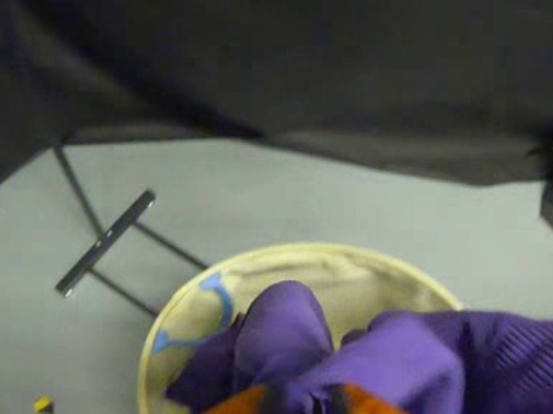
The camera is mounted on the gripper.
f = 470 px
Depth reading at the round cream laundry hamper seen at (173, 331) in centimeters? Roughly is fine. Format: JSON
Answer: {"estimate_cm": 41}
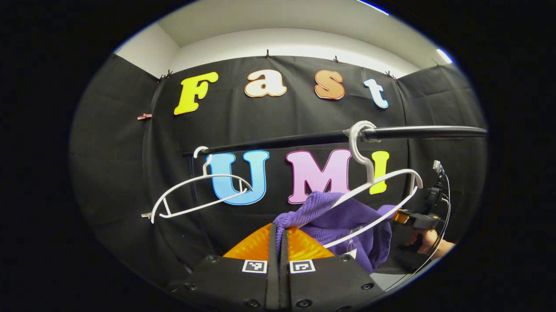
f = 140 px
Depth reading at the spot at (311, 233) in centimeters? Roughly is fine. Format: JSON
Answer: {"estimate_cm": 15}
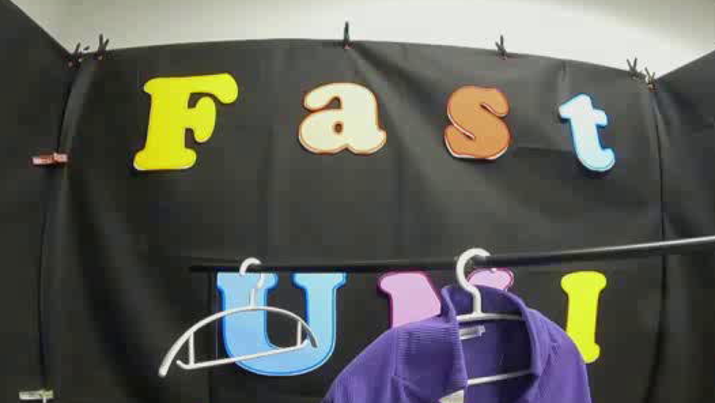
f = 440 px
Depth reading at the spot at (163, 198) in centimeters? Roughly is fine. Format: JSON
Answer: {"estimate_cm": 104}
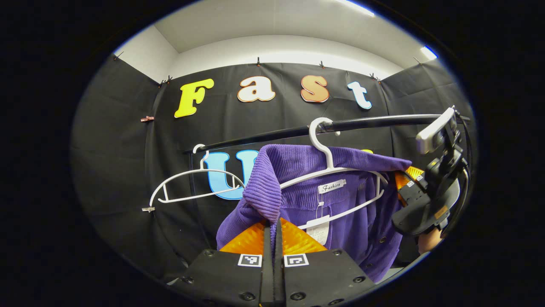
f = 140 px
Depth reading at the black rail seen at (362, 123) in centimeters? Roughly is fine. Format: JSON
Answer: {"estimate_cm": 17}
